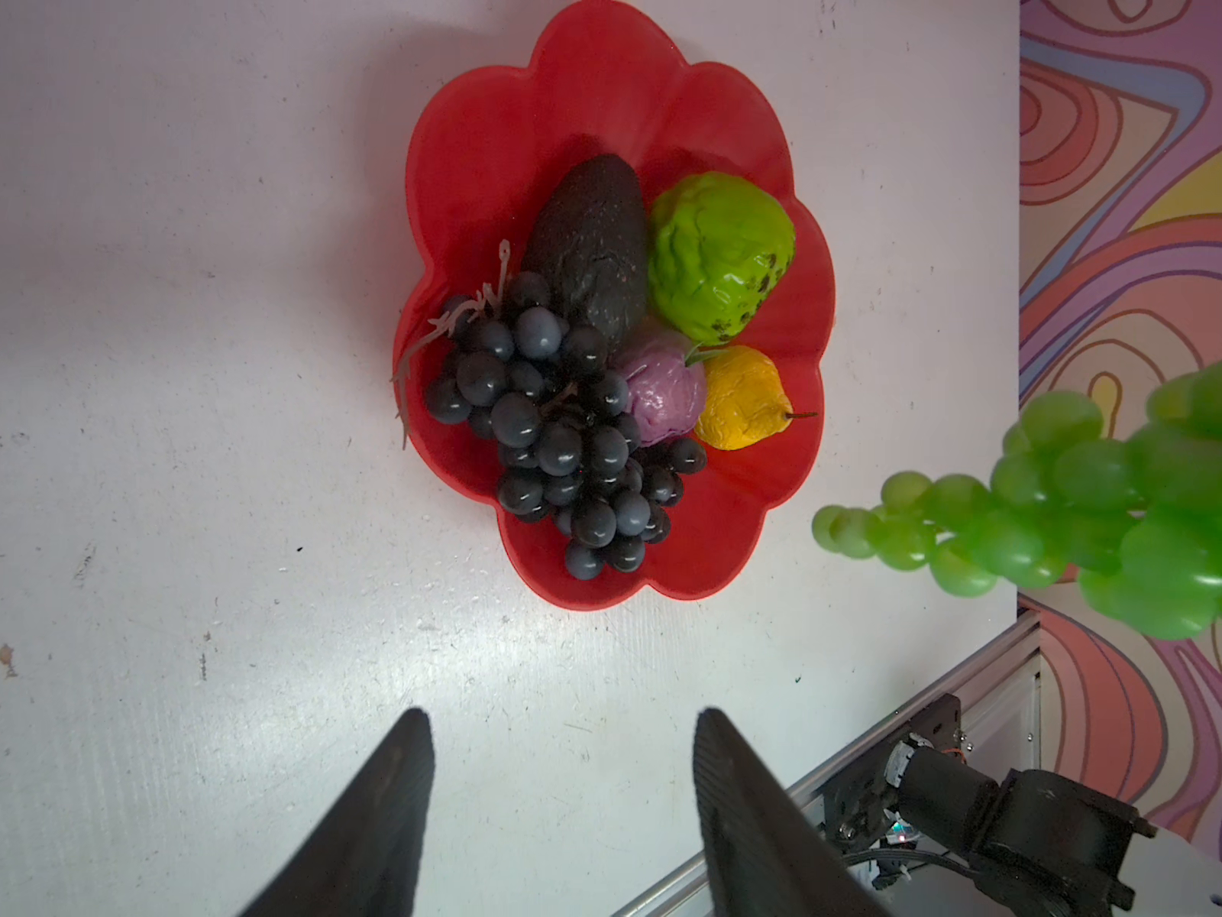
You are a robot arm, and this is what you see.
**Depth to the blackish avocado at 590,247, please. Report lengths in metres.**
Approx. 0.214 metres

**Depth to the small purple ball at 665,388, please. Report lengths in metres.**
Approx. 0.239 metres

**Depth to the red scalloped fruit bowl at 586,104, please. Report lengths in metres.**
Approx. 0.237 metres

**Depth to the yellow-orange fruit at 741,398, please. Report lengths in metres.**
Approx. 0.264 metres

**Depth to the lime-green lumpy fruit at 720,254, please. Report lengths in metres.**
Approx. 0.234 metres

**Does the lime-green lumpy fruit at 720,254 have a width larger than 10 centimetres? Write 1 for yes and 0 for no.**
0

